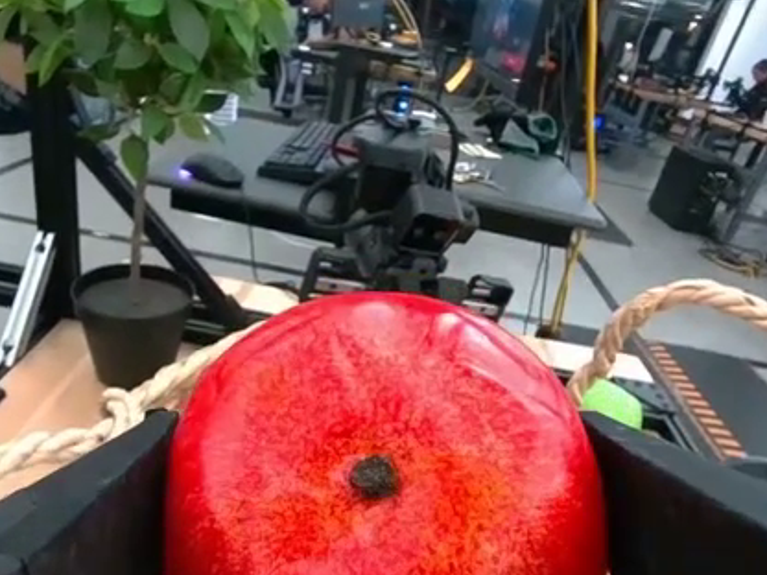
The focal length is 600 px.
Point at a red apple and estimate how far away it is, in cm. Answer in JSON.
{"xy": [388, 524], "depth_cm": 7.9}
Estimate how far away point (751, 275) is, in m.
3.833
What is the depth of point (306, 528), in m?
0.079
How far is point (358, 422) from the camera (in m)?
0.085
